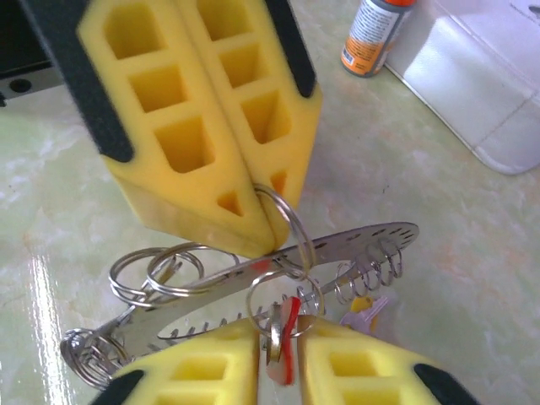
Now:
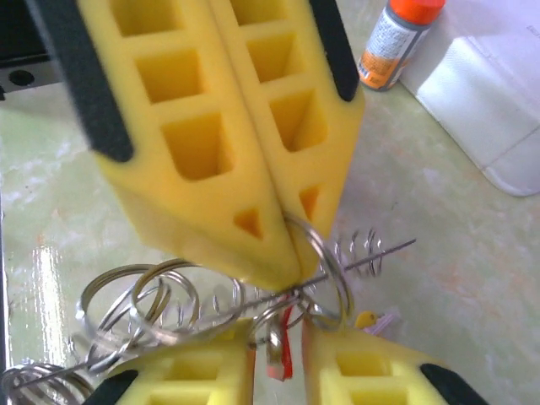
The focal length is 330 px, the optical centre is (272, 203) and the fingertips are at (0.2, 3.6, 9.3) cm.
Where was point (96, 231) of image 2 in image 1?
[83, 227]
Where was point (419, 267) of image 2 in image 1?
[414, 248]
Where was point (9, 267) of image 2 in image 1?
out of view
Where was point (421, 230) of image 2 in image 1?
[413, 212]
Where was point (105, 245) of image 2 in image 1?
[92, 241]
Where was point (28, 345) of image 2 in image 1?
[16, 345]
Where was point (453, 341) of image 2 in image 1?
[451, 319]
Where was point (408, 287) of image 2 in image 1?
[403, 268]
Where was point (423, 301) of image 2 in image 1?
[419, 282]
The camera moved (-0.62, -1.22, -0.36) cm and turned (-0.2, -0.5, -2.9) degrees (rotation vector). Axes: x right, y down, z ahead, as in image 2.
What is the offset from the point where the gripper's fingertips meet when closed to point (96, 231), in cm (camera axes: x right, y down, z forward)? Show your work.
In image 1: (83, 227)
Lens distortion: small
Corrected for the turn = (83, 227) rotated by (0.2, 0.5, 2.9) degrees = (86, 216)
Shift in y = 216 - 231 = -15 px
Pixels from centre = 216 - 203 = 13 px
Depth = (focal length · move down - pixels from centre · move ahead) / shift = (330 · (-1.22) - 13 · (-0.36)) / (-15) = (-402.6 - (-4.68)) / (-15) = -397.92 / (-15) = 26.5 cm
Right of the camera ≈ -14.3 cm
Down from the camera ≈ 2.3 cm
Offset = (right, down, depth) - fingertips = (-14.3, 2.3, 26.5) - (0.2, 3.6, 9.3) = (-14.5, -1.3, 17.2) cm
Between the fingers? no
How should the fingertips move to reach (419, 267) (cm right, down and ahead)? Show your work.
In image 1: (414, 248)
Lens distortion: small
Corrected for the turn = (414, 248) rotated by (0.2, 0.5, 2.9) degrees = (415, 254)
Shift in y = 254 - 267 = -13 px
Pixels from centre = 254 - 203 = 51 px
Depth = (focal length · move down - pixels from centre · move ahead) / shift = (330 · (-1.22) - 51 · (-0.36)) / (-13) = (-402.6 - (-18.36)) / (-13) = -384.24 / (-13) = 29.6 cm
Right of the camera ≈ 13.3 cm
Down from the camera ≈ 5.9 cm
Offset = (right, down, depth) - fingertips = (13.3, 5.9, 29.6) - (0.2, 3.6, 9.3) = (13.1, 2.3, 20.3) cm
Between the fingers? no
